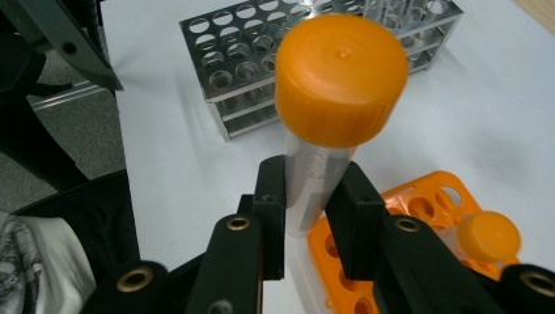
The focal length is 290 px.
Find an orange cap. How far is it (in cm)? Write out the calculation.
Position in the image: (488, 236)
Edge pixels: (488, 212), (488, 261)
Apparent size = 261 - 212 = 49 px
Real size ≈ 2.0 cm
Depth = focal length * real size / apparent size = 290 * 2.0 / 49 = 11.8 cm
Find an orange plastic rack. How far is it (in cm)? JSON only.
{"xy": [433, 199], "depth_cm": 20.8}
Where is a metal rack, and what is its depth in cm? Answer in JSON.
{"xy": [233, 35], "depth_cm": 26.1}
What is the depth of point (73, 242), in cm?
35.2
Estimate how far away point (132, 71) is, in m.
0.345
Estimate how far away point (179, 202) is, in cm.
27.1
